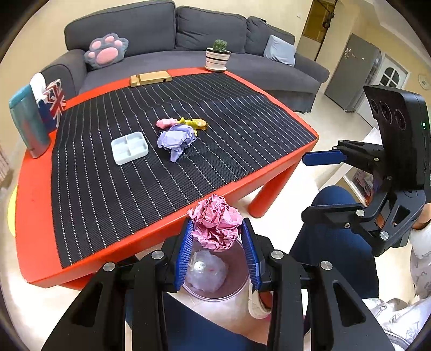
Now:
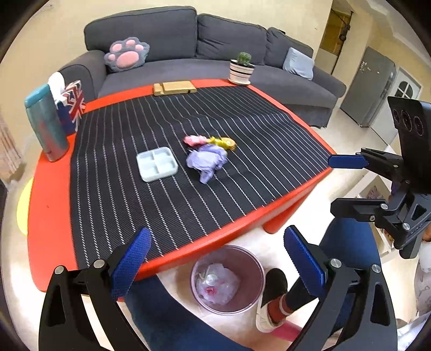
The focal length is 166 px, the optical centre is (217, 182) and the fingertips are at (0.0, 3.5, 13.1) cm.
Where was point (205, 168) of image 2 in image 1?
[174, 146]
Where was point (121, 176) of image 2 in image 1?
[97, 164]
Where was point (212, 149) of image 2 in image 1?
[181, 128]
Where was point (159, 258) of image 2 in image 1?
[131, 238]
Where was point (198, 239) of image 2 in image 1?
[167, 215]
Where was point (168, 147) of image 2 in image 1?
[140, 132]
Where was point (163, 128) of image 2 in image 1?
[137, 115]
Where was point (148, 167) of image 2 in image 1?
[122, 151]
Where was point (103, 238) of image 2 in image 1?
[81, 225]
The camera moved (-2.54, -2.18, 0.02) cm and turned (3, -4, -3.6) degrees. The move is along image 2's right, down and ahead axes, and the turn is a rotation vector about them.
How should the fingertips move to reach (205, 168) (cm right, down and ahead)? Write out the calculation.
Same point in image 1: (174, 146)
Lens distortion: too large to triangulate
Estimated depth: about 22.5 cm
Right of the camera = (x - centre x) * depth / focal length = (205 - 217) * 22.5 / 166 = -1.6 cm
Down from the camera = (y - centre y) * depth / focal length = (168 - 182) * 22.5 / 166 = -1.9 cm
Offset = (right, down, depth) - fingertips = (-1.6, -1.9, 22.5) - (0.0, 3.5, 13.1) = (-1.6, -5.4, 9.4) cm
Between the fingers? no
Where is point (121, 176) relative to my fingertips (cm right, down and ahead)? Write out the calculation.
Same point in image 1: (97, 164)
Lens distortion: too large to triangulate
Estimated depth: about 23.0 cm
Right of the camera: about -15.1 cm
Down from the camera: about -1.0 cm
Offset = (right, down, depth) - fingertips = (-15.1, -1.0, 23.0) - (0.0, 3.5, 13.1) = (-15.1, -4.5, 9.9) cm
Between the fingers? no
